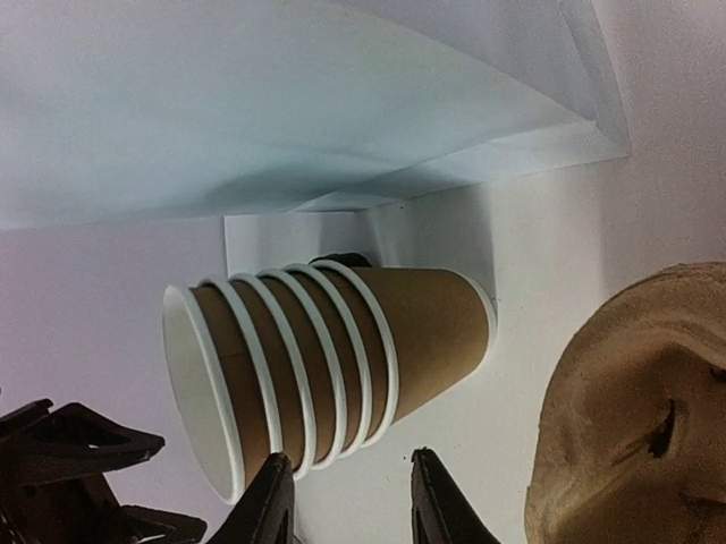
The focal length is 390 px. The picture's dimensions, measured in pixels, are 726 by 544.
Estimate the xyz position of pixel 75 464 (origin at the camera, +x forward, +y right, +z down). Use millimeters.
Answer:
(125, -121, 83)

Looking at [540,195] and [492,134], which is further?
[540,195]

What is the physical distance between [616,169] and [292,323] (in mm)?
153

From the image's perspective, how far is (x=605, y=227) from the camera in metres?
0.151

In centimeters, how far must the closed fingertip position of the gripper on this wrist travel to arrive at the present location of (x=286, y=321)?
6.0

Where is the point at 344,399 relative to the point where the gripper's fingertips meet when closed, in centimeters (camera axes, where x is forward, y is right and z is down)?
(4.9, -0.3, -0.4)

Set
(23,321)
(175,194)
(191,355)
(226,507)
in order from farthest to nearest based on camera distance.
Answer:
(226,507) → (23,321) → (191,355) → (175,194)

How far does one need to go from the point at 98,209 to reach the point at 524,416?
0.245m

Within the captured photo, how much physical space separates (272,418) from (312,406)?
0.054ft

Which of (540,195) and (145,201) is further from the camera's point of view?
(540,195)

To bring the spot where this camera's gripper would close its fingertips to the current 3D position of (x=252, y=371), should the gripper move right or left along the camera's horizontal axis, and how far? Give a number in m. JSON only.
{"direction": "left", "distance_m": 0.033}

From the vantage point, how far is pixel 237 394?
0.388 ft

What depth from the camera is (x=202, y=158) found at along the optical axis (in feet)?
0.358

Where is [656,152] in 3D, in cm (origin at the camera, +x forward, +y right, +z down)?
(12.6, 12.8, -5.1)

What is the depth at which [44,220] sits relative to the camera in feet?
0.510

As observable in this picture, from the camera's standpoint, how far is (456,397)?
23.6cm

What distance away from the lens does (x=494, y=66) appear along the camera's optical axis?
0.223ft

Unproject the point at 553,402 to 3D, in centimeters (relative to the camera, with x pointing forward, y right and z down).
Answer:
(9.3, 5.4, 3.6)

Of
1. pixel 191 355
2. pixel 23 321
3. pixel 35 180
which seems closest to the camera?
pixel 35 180

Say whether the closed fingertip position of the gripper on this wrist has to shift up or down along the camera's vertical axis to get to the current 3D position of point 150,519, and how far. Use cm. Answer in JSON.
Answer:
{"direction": "down", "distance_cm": 8.2}

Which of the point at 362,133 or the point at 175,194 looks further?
the point at 175,194

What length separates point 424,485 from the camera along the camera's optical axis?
0.247 feet

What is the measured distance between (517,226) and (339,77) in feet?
0.493

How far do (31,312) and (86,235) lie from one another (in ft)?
0.446

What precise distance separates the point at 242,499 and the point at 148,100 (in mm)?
83

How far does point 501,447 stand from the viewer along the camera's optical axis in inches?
8.15

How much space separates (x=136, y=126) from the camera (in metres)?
0.075
